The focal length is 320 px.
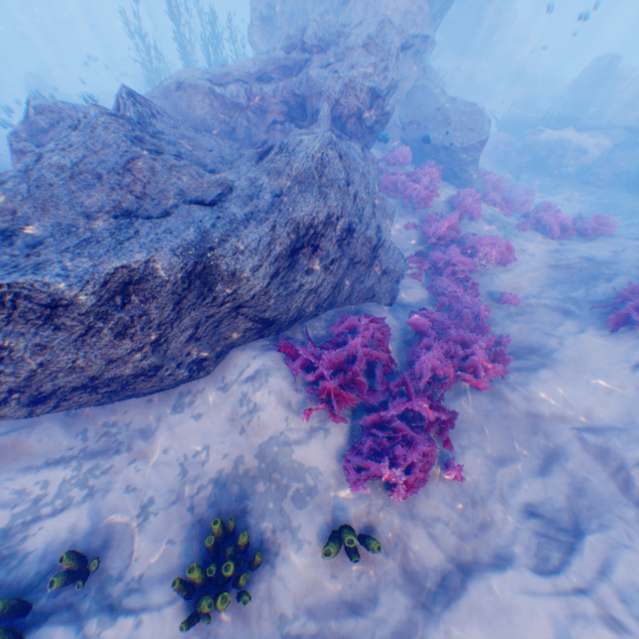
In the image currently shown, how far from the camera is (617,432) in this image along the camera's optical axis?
568cm

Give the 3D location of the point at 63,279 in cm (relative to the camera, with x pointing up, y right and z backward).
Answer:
(46, -294, -367)

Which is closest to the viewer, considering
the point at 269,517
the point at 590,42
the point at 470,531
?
the point at 269,517

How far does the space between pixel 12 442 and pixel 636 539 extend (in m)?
9.68

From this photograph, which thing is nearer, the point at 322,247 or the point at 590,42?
the point at 322,247

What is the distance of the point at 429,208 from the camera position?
1041 cm

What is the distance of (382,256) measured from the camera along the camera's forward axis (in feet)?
24.3

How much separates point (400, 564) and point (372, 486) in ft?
3.26

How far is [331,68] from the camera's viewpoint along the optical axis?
897cm

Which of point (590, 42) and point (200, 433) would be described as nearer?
point (200, 433)

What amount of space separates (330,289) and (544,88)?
116 ft

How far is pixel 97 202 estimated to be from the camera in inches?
181

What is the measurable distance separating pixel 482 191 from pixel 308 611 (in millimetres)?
14688

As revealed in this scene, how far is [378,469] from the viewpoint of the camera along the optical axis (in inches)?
179

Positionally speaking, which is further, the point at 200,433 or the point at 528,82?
the point at 528,82

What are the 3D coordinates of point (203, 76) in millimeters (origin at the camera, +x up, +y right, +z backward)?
(7330, -3507, -9633)

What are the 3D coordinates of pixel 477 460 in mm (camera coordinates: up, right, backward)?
(-2340, 2622, -5293)

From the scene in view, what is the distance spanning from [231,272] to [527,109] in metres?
33.3

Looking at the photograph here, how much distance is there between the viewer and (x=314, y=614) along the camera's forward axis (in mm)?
3859

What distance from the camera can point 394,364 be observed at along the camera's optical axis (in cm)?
611

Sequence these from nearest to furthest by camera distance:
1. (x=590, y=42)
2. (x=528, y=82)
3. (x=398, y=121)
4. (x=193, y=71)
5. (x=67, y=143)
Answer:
(x=67, y=143)
(x=193, y=71)
(x=398, y=121)
(x=528, y=82)
(x=590, y=42)

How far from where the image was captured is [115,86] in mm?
43406

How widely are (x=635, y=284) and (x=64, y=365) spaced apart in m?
11.3
